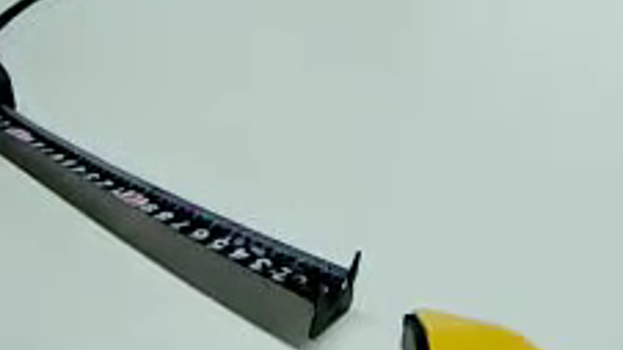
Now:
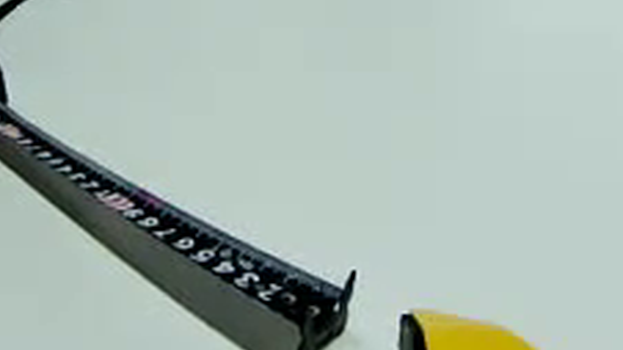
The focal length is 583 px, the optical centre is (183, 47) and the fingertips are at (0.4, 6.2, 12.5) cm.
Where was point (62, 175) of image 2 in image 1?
[76, 175]
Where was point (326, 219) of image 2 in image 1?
[328, 209]
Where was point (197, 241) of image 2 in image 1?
[211, 231]
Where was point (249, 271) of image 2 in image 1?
[261, 256]
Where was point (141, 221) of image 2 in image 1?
[158, 215]
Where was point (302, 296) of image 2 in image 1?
[312, 277]
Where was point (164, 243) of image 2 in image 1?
[180, 235]
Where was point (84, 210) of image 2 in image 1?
[100, 207]
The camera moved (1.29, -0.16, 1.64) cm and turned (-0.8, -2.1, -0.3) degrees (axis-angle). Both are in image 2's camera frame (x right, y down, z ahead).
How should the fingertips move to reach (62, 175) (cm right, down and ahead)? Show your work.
Same point in image 1: (76, 175)
Lens distortion: small
Without the rotation = (76, 175) rotated by (0.8, 2.1, 0.3) degrees = (98, 165)
Disparity in x = 98 − 62 = 36 px
Pixels from centre = 98 − 183 = -85 px
Depth = (focal length × move right − pixels from centre × move ahead) / disparity = (583 × 1.29 − (-85) × 1.64) / 36 = (752.07 − (-139.4)) / 36 = 891.47 / 36 = 24.8 cm
Right of the camera ≈ -5.3 cm
Down from the camera ≈ 5.6 cm
Offset = (right, down, depth) − fingertips = (-5.3, 5.6, 24.8) − (0.4, 6.2, 12.5) = (-5.7, -0.6, 12.3) cm
Would closing now pinch that exact spot? no
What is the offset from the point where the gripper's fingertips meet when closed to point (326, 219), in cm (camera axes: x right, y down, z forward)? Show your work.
Same point in image 1: (328, 209)
Lens distortion: small
Without the rotation = (328, 209) rotated by (0.8, 2.1, 0.3) degrees = (349, 203)
Disparity in x = 349 − 326 = 23 px
Pixels from centre = 349 − 183 = 166 px
Depth = (focal length × move right − pixels from centre × move ahead) / disparity = (583 × 1.29 − 166 × 1.64) / 23 = (752.07 − 272.24) / 23 = 479.83 / 23 = 20.9 cm
Right of the camera ≈ 5.4 cm
Down from the camera ≈ 6.5 cm
Offset = (right, down, depth) − fingertips = (5.4, 6.5, 20.9) − (0.4, 6.2, 12.5) = (5.0, 0.3, 8.4) cm
Would closing now pinch that exact spot? no
